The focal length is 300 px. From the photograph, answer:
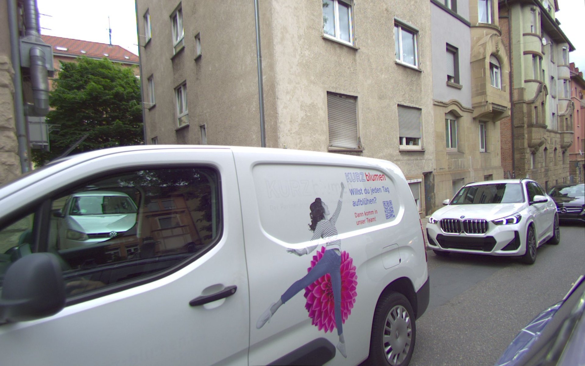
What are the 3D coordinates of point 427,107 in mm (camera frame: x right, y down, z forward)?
(5929, -2960, 12862)

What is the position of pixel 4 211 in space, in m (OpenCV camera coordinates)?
(-1.96, 0.21, 2.09)

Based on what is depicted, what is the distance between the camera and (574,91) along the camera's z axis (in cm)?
3085

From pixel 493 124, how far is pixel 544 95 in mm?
9037

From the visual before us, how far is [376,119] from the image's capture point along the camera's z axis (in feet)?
34.1

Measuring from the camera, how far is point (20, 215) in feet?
7.20

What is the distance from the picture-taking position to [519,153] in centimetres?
2212

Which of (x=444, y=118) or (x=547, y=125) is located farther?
(x=547, y=125)

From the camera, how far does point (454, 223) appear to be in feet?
19.8

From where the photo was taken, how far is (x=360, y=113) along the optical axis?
9871 mm

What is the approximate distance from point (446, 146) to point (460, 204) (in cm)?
799

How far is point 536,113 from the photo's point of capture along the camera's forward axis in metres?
21.9

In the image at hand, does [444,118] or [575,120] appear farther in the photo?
[575,120]

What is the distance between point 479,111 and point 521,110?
9315 millimetres

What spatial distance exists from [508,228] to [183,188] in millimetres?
6018

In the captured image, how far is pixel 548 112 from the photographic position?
26427 mm

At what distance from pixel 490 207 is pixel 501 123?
15965 millimetres

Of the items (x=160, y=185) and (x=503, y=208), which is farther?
(x=503, y=208)

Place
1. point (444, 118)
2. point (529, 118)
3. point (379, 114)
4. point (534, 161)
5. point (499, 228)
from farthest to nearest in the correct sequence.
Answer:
1. point (534, 161)
2. point (529, 118)
3. point (444, 118)
4. point (379, 114)
5. point (499, 228)

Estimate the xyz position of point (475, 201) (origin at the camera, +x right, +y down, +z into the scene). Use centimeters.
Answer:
(407, 46, 657)

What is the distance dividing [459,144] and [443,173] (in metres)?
3.06

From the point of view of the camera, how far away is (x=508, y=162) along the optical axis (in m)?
22.7

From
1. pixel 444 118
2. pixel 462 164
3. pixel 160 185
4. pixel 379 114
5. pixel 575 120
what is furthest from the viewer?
pixel 575 120
